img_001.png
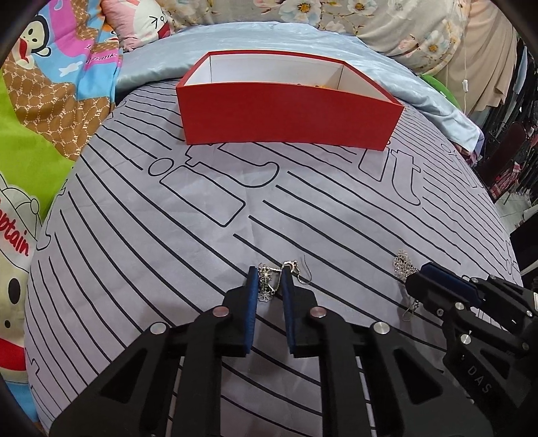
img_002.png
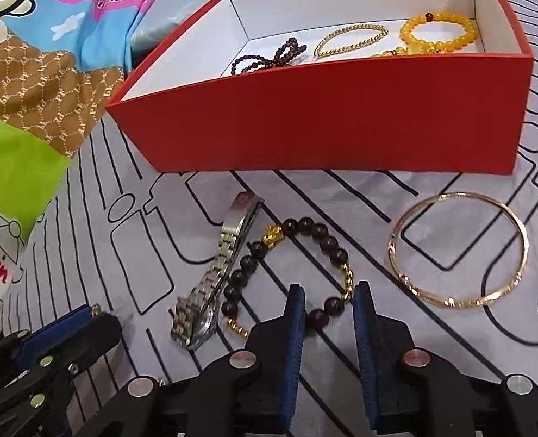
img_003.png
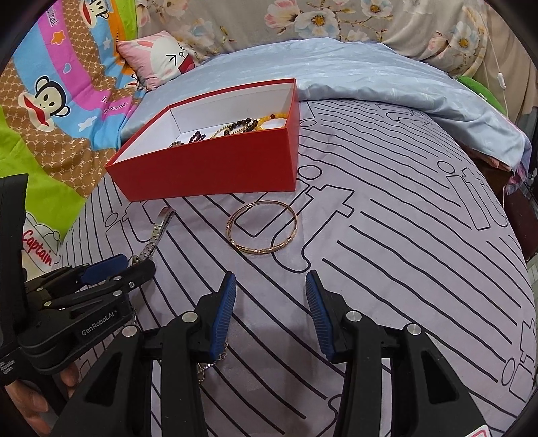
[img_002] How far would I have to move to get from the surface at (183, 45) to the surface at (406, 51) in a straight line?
173 mm
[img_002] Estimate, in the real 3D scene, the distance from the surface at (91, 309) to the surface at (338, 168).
159 mm
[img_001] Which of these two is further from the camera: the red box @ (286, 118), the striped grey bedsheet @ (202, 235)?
the red box
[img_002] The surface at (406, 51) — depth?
202 mm
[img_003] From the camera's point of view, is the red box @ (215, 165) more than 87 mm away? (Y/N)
Y
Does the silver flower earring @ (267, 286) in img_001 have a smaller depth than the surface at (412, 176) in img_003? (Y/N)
Y
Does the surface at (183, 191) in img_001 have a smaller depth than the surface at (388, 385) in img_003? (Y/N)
N
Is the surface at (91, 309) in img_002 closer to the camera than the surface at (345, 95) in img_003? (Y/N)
Y
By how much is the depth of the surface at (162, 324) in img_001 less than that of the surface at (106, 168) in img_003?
126 mm
